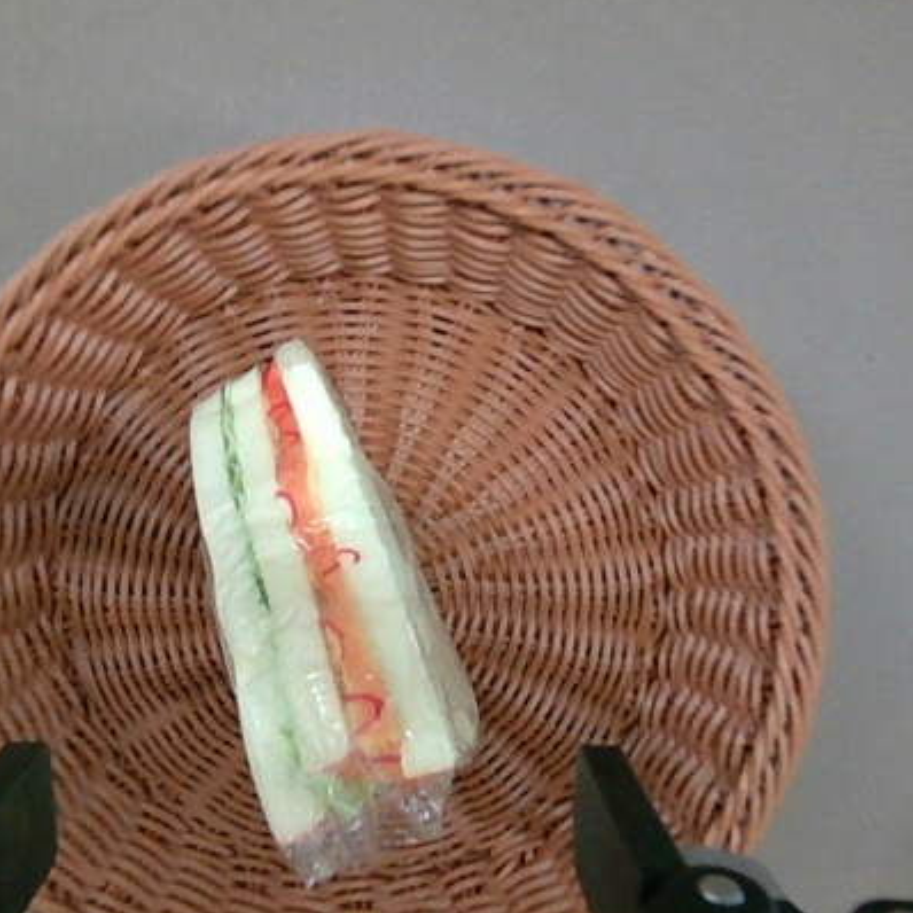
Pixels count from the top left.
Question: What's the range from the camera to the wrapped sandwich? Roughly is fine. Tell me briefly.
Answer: I'd say 21 cm.

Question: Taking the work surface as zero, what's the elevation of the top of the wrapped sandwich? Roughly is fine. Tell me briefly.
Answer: Its top is 13 cm up.

